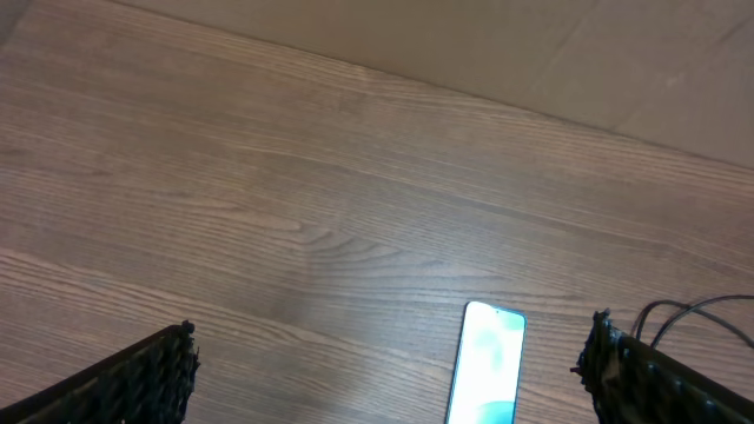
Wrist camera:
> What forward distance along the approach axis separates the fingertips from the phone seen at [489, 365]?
around 25.5 centimeters
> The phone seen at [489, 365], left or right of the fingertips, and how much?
13.2 centimeters to the right
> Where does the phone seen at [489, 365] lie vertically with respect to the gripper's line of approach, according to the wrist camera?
28.9 centimeters down
